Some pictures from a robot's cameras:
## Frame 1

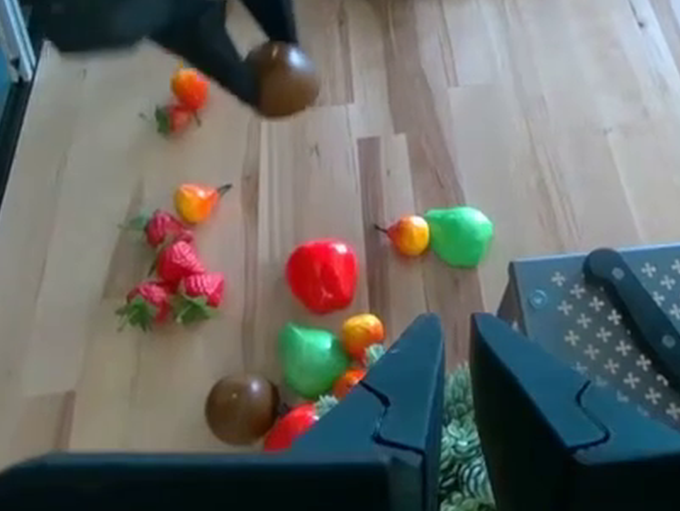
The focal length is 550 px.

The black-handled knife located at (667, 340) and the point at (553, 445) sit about 8.9 inches from each other.
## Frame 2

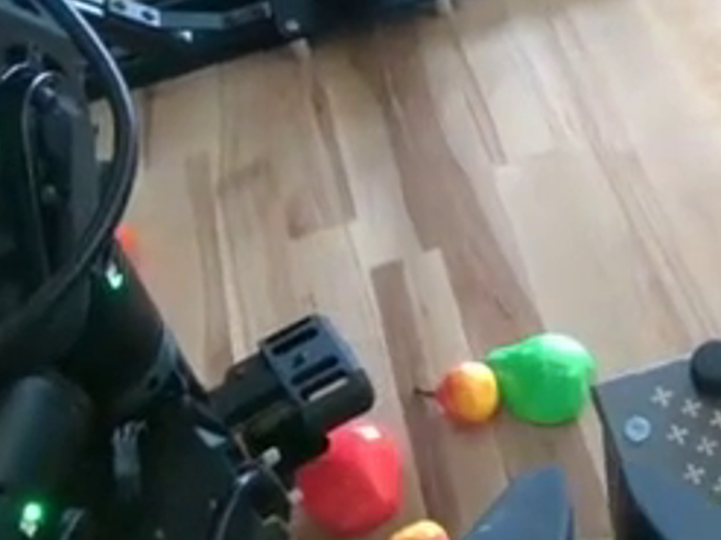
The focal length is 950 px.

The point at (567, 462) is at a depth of 18.3 inches.
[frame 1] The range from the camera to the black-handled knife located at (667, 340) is 9.6 inches.
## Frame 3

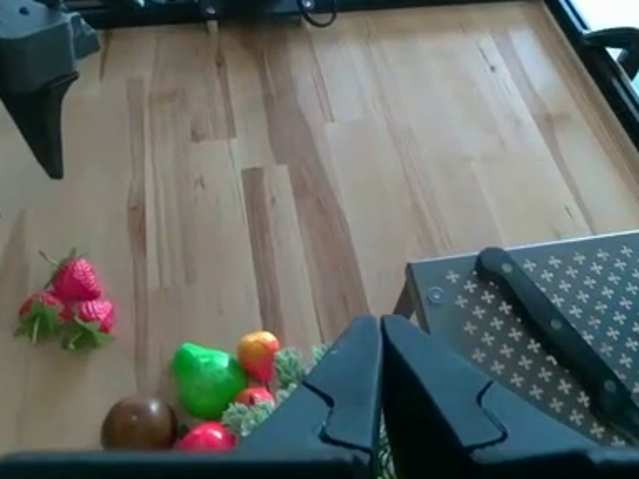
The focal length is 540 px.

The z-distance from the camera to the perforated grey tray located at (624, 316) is 11.7 inches.
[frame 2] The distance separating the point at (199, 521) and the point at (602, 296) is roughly 10.5 inches.
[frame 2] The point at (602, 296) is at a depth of 20.4 inches.
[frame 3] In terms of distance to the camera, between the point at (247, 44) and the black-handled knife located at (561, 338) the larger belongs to the point at (247, 44).
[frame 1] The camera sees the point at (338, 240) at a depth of 17.9 inches.
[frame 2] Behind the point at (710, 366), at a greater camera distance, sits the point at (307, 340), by 4.4 inches.
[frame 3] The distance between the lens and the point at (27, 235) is 18.1 inches.
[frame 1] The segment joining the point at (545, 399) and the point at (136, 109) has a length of 21.5 inches.
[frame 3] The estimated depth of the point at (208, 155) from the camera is 20.3 inches.
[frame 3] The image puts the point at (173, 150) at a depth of 20.4 inches.
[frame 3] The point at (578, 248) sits 12.6 inches from the camera.
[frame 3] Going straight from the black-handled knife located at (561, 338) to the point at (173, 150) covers 15.1 inches.
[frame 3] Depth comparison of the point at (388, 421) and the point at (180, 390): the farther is the point at (180, 390).
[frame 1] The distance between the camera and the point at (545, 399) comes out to 2.6 inches.
